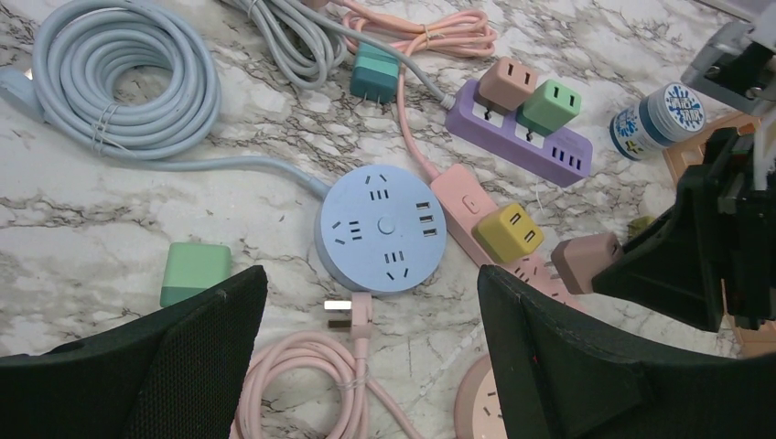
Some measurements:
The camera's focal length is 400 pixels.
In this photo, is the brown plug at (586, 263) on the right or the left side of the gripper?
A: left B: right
B: right

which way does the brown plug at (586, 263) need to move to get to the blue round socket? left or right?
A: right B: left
B: left

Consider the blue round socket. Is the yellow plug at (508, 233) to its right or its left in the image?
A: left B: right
B: right

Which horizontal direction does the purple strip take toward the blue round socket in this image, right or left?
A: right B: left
B: left

